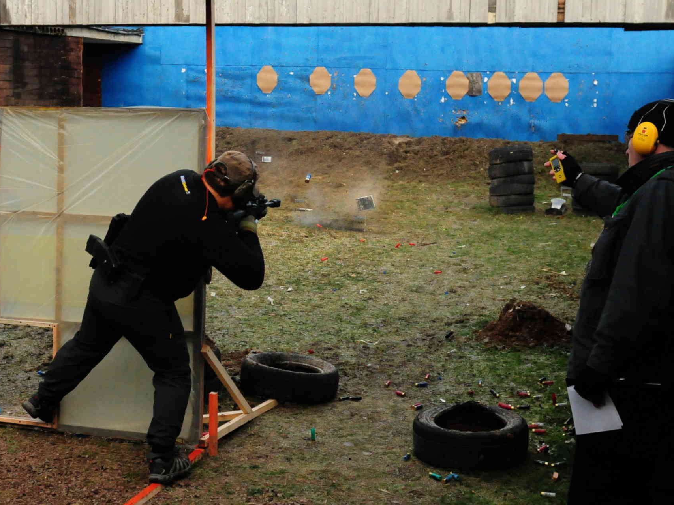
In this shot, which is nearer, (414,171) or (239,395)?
(239,395)

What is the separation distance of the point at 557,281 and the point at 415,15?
4460mm

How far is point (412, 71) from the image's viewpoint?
22.3 metres

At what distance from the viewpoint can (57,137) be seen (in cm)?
528

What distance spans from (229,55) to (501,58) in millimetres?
8228

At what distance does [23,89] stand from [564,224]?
40.3 ft

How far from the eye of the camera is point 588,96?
21.3m

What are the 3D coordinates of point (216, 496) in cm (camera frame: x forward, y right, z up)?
(447, -72, -146)

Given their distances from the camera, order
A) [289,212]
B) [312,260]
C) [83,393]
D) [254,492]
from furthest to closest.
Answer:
[289,212]
[312,260]
[83,393]
[254,492]

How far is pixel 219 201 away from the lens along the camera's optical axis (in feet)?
15.2

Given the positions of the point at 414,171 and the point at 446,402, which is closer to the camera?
the point at 446,402

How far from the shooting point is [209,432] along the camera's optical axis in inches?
200

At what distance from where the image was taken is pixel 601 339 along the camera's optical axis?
3172mm

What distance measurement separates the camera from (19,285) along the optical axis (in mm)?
5407

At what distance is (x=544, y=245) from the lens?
1276 cm

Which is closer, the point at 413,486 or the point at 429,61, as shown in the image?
the point at 413,486

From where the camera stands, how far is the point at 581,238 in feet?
44.1

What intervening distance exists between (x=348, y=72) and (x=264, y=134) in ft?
10.4

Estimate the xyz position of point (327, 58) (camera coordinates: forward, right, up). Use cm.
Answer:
(2272, -29, 590)

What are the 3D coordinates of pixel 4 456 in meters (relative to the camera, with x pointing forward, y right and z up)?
(4.95, -2.21, -1.36)

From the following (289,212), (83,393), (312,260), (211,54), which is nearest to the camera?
(83,393)

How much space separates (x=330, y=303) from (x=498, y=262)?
11.4ft

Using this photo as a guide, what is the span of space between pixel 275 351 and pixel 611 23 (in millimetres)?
6740
